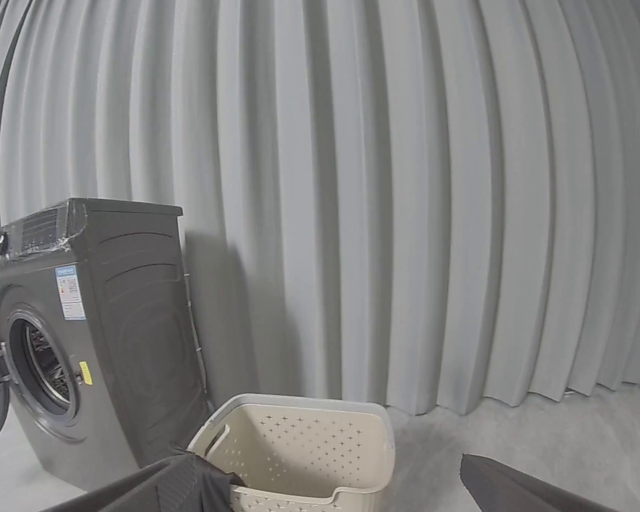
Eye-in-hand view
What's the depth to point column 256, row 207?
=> 100.2 centimetres
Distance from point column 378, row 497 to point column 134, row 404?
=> 57.9 centimetres
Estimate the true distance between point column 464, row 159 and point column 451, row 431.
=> 99.5 centimetres
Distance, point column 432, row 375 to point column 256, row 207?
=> 90.9 centimetres
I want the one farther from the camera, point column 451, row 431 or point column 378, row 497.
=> Point column 451, row 431
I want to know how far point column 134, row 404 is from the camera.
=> 54.0 centimetres
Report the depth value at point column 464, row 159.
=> 93.1 centimetres
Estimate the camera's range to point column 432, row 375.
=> 98.9 centimetres
